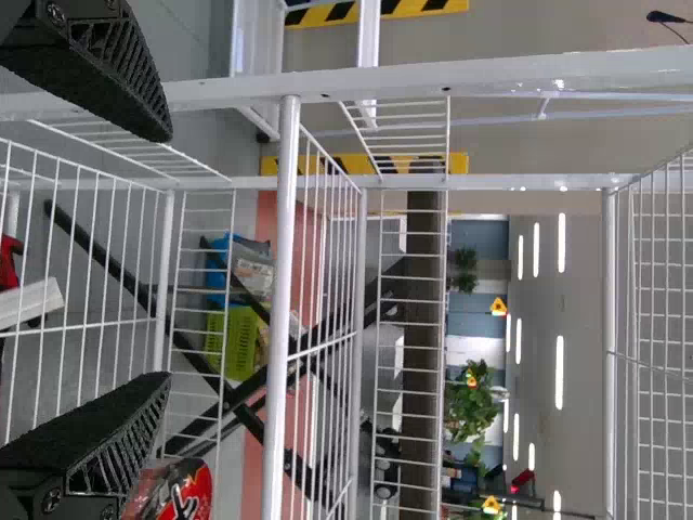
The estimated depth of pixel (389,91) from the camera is 26 cm.
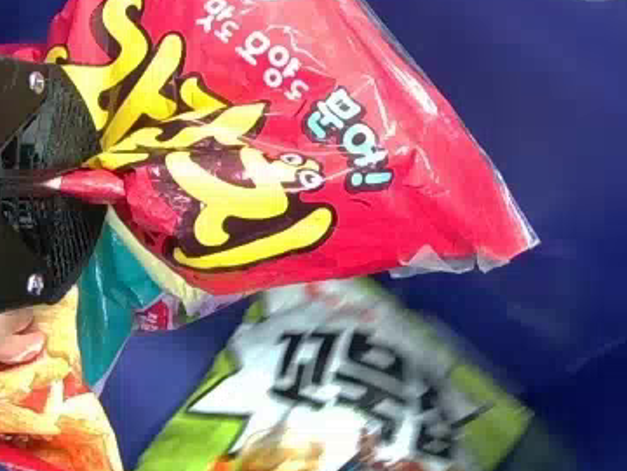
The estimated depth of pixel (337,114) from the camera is 16 cm.
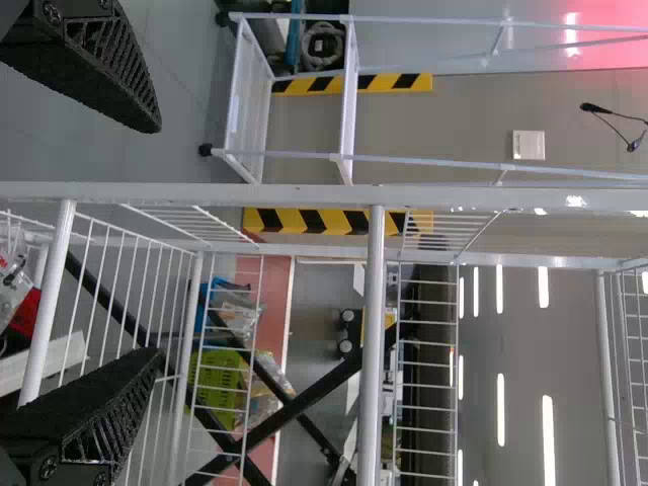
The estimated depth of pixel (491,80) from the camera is 164 cm.
